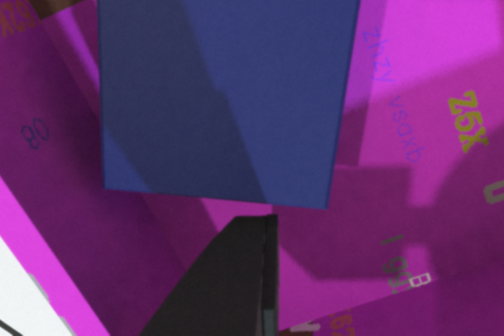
Input: Is the separation between the block and the tool tip below 4 inches? Answer yes or no.
Output: Yes.
Input: Is it a move to the right to line the TCP up with point 469,214? Answer yes or no.
Output: Yes.
Input: In this image, how far are the gripper's fingertips from point 419,25?
Output: About 2 inches.
